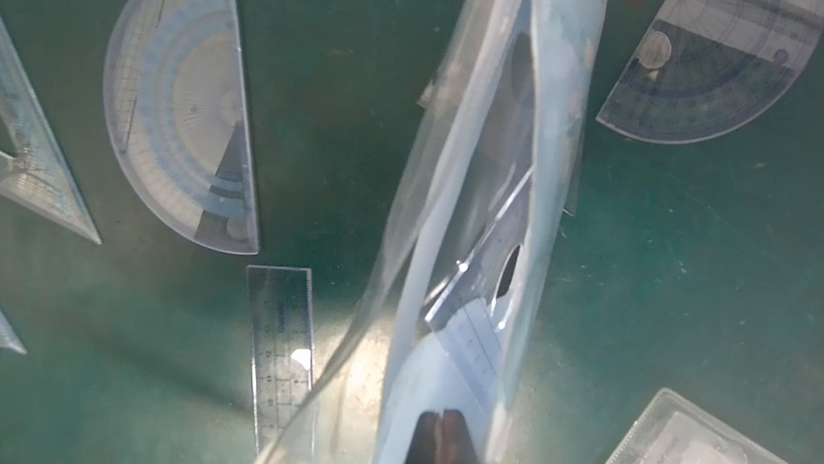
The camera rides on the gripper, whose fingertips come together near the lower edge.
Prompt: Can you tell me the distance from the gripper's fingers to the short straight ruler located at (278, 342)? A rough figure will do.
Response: 11 centimeters

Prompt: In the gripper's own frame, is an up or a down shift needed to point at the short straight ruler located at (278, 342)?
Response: down

